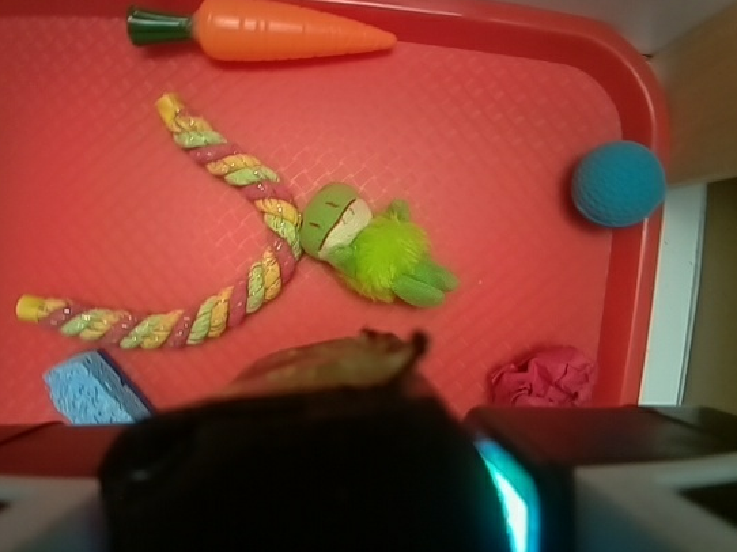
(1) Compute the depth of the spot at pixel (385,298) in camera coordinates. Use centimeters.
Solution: 20.8 centimeters
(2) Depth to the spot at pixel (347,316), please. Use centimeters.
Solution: 23.4 centimeters
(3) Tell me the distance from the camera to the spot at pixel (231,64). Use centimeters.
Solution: 22.5 centimeters
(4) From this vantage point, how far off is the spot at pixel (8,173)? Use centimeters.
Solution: 21.1 centimeters
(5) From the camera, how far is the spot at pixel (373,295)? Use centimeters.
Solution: 20.8 centimeters
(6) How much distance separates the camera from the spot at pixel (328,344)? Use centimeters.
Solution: 23.0 centimeters
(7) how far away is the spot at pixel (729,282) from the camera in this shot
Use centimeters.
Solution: 23.8 centimeters
